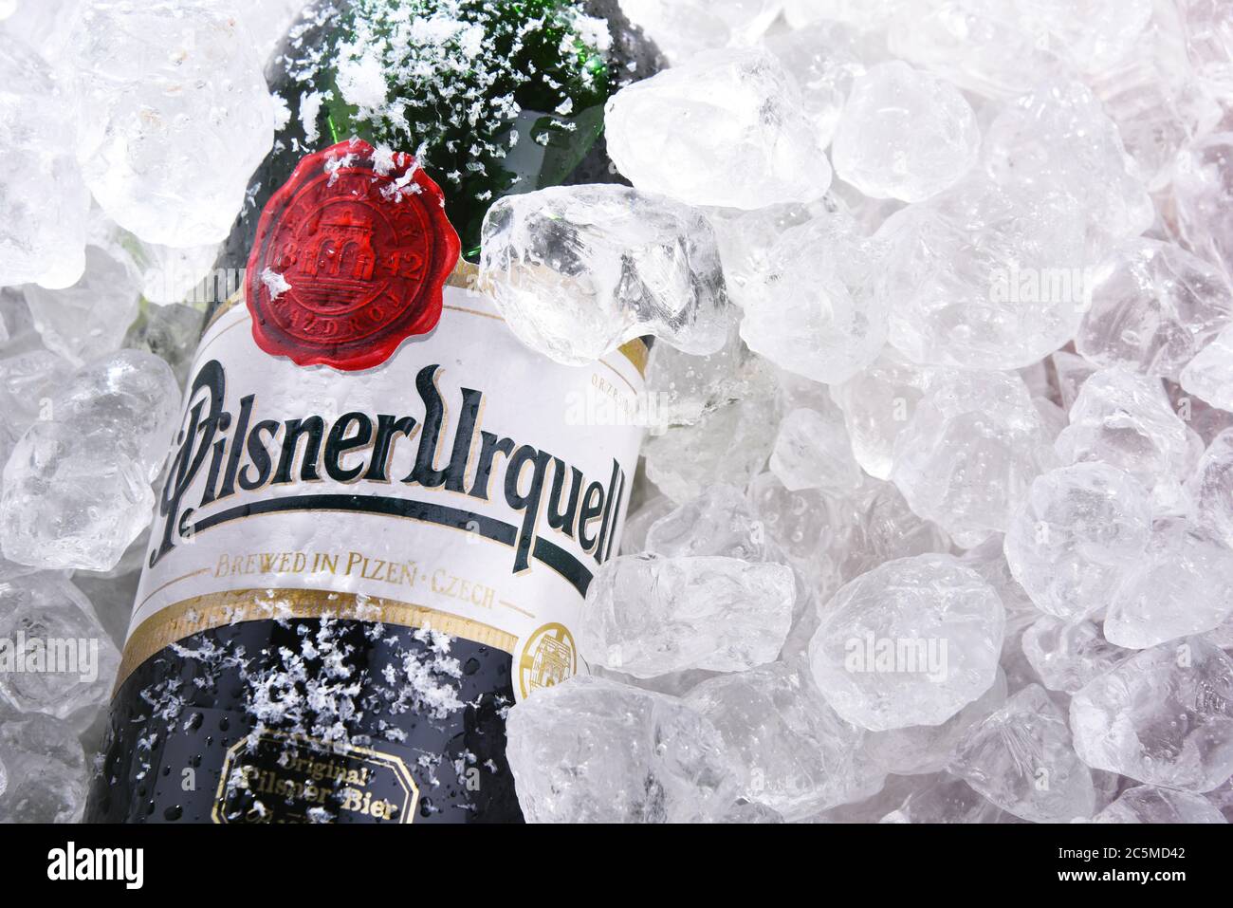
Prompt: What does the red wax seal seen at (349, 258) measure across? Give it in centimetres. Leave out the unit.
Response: 3.0

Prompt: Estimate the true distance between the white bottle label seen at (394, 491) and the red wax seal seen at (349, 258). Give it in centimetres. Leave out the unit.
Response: 3.5

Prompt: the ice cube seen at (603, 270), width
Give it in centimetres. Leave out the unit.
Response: 3.6

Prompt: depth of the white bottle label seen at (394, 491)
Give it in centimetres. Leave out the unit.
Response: 24.7

